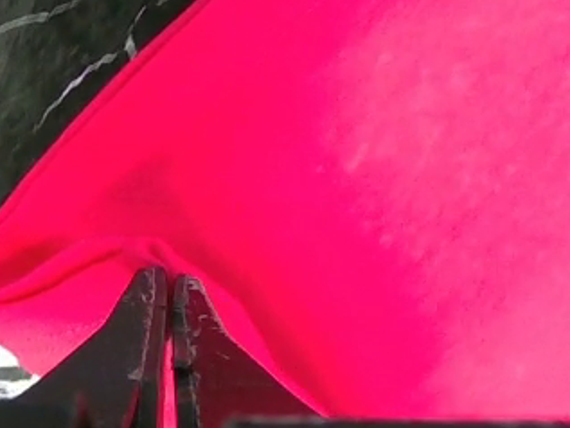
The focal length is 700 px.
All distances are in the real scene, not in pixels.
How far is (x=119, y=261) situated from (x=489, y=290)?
13.3cm

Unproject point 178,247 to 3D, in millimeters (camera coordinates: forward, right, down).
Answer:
(202, -31, 10)

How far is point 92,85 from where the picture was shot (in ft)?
0.583

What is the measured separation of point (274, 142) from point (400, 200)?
47 millimetres

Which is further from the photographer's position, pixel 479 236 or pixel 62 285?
pixel 479 236

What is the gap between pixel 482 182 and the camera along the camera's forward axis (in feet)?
0.782

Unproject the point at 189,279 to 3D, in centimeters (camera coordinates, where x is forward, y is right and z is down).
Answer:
(13.9, -1.9, 1.3)

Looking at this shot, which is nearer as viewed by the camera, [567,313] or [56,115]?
[56,115]

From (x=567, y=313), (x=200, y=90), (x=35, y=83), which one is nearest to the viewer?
(x=35, y=83)

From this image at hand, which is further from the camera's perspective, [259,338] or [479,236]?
[479,236]

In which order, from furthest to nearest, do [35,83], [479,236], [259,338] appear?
[479,236] > [259,338] > [35,83]

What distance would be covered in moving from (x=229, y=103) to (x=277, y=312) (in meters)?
0.068

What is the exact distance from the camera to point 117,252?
0.615ft

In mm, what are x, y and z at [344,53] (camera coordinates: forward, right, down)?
(207, 17, -47)

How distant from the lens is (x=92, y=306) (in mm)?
186

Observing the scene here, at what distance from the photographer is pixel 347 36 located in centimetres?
20.6

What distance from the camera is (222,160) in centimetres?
20.2

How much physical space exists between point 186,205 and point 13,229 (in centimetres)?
4.9

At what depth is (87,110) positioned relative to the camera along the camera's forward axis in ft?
0.588

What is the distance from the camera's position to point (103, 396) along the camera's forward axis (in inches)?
3.21

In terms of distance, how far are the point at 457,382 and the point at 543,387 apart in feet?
0.128

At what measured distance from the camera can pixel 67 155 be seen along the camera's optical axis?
7.11 inches

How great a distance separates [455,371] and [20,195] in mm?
164
